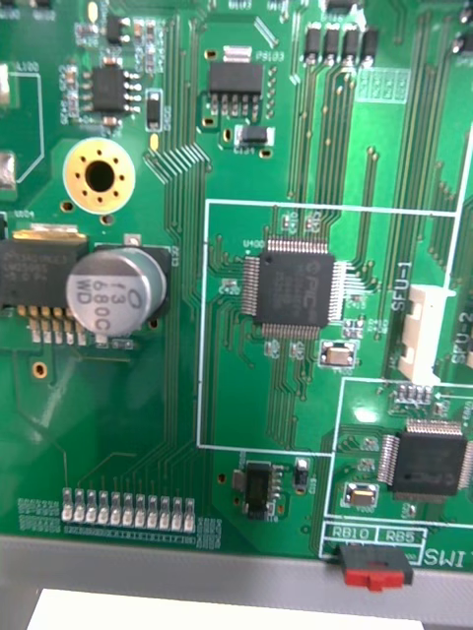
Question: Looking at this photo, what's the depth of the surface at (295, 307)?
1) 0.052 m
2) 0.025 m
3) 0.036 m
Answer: 1

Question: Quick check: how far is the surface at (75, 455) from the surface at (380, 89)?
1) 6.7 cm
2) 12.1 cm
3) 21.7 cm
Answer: 1

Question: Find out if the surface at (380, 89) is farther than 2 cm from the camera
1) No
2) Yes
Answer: 2

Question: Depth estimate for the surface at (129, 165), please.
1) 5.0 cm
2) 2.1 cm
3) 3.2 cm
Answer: 1

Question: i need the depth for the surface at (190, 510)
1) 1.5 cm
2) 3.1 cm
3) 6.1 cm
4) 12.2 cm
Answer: 3

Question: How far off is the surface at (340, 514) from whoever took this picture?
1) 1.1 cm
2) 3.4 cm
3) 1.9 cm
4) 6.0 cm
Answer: 4

